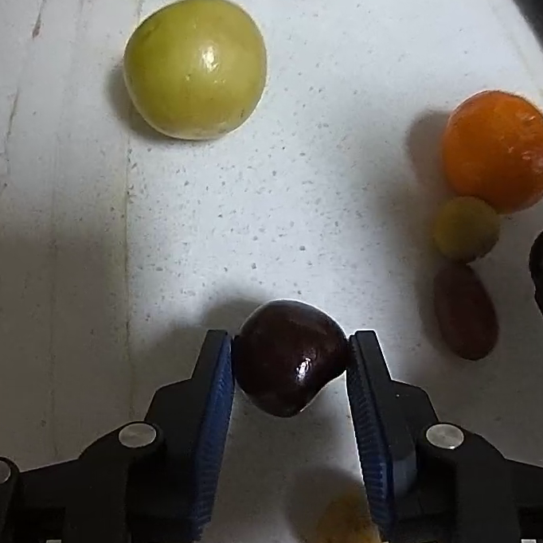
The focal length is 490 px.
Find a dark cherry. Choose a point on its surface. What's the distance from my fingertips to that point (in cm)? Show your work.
Where the fingertips would meet: at (288, 347), depth ≈ 13.1 cm
Dark cherry: at (288, 349), depth ≈ 10.9 cm
Ahead = object depth − fingertip depth = 10.9 − 13.1 = -2.2 cm
Right of the fingertips ≈ 0.0 cm
Down from the fingertips ≈ -0.5 cm
Total distance = √(ahead² + right² + down²) = √((-2.2)² + 0.0² + (-0.5)²) = 2.3 cm
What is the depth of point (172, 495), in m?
0.068
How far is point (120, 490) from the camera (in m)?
0.063
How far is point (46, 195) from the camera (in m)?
0.155
